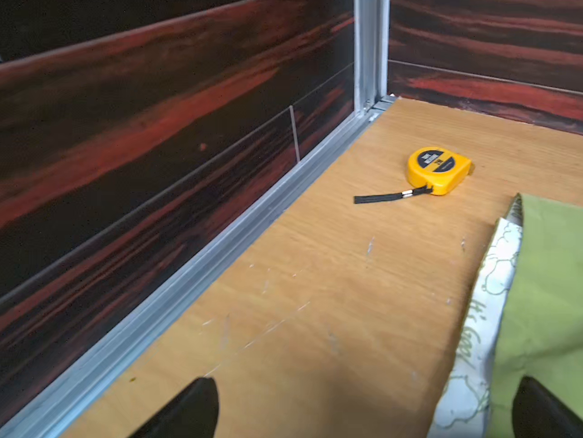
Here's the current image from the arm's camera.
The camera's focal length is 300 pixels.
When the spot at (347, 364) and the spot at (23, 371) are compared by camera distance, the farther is the spot at (23, 371).
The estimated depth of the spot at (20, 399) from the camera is 0.275 meters.
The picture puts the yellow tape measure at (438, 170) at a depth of 0.294 meters.
